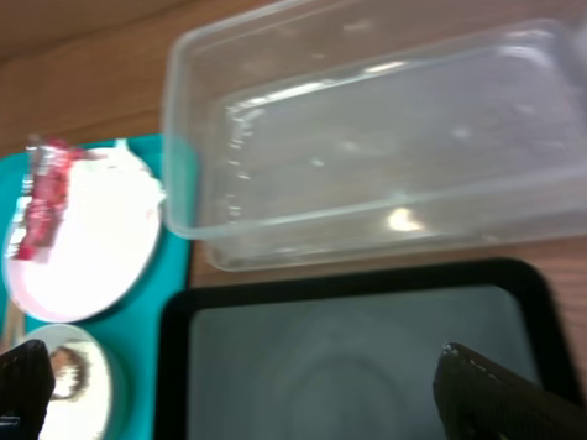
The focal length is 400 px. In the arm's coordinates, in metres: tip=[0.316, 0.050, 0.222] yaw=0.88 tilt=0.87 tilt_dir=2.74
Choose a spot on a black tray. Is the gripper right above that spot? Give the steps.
Black tray: at (465, 281)
Spot straight below the gripper: (340, 376)
Gap right in the image ≈ 0.093 m
Gap up in the image ≈ 0.064 m
Image right, in the arm's axes = (cos(yaw), sin(yaw)) = (cos(0.88), sin(0.88)) = (0.637, 0.771)
Image up, in the arm's axes = (-sin(yaw), cos(yaw)) = (-0.771, 0.637)
Move = gap right × image right + gap up × image up = 0.093 × (0.637, 0.771) + 0.064 × (-0.771, 0.637) = (0.010, 0.112) m
Target = tip + move = (0.316, 0.050) + (0.010, 0.112) = (0.326, 0.162) m
Length of the move = √(0.010² + 0.112²) = 0.112 m
Lined up (within 0.02 m)? 0.112 ≥ 0.02, so no
